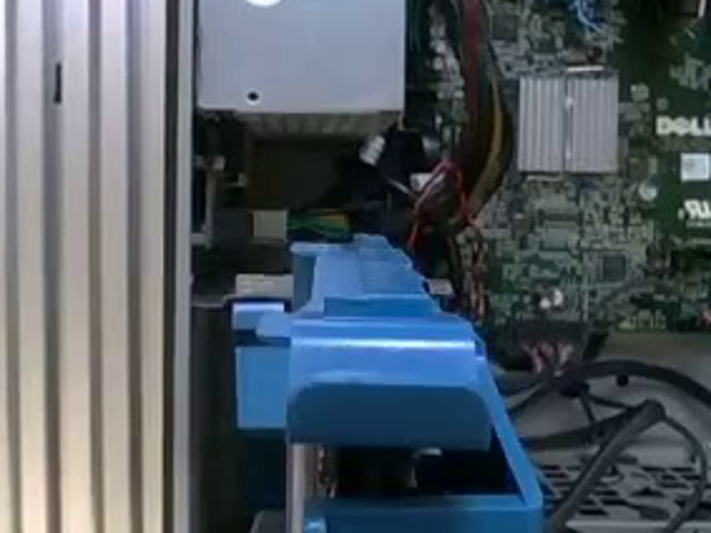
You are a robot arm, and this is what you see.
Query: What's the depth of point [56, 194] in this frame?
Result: The camera is 44.8 centimetres from point [56, 194].
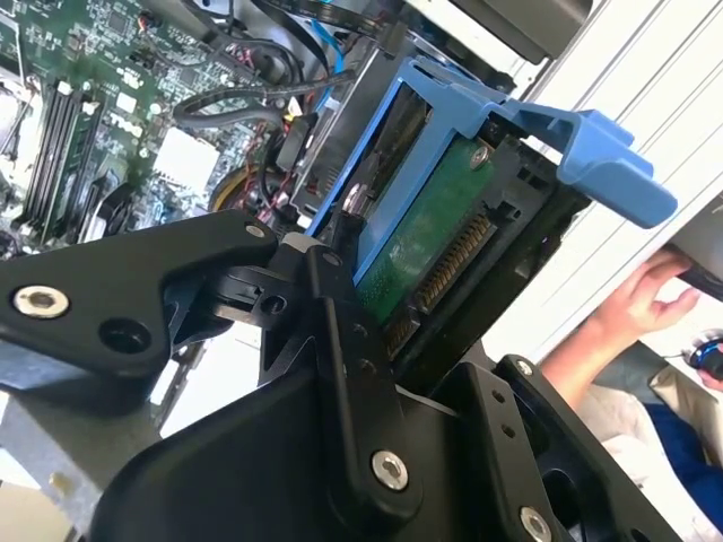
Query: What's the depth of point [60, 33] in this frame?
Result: The camera is 34.4 centimetres from point [60, 33].
